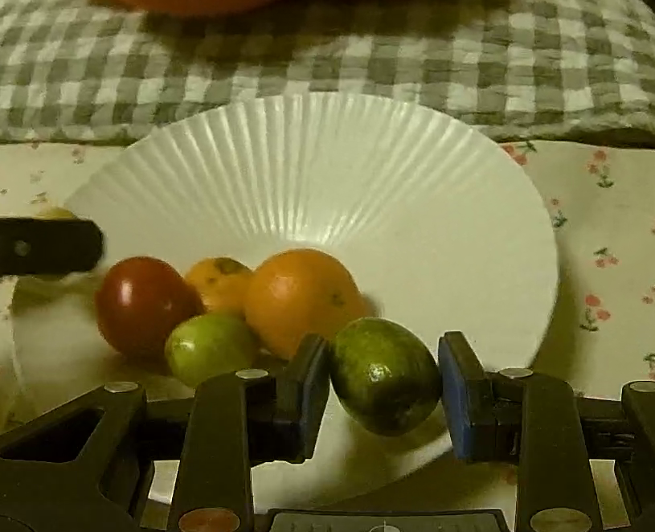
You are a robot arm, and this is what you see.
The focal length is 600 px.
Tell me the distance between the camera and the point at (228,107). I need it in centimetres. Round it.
30
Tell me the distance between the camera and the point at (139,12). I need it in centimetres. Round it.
37
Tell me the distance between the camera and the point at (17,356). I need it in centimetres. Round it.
20
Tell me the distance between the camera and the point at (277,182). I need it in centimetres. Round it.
29
